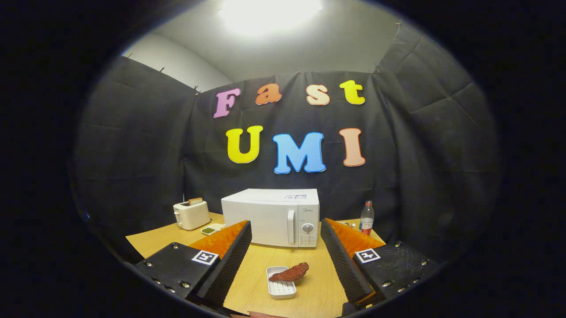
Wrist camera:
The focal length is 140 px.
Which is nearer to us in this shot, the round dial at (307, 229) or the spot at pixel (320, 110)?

the round dial at (307, 229)

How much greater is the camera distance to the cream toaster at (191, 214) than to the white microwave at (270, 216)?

about 10.7 centimeters

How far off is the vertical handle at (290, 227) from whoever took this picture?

about 46.3 centimeters

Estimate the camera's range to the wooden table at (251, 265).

about 36.9 centimeters

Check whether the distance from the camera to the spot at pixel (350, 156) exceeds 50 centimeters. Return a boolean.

true

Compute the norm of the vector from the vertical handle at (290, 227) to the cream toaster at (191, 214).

about 53.7 centimeters

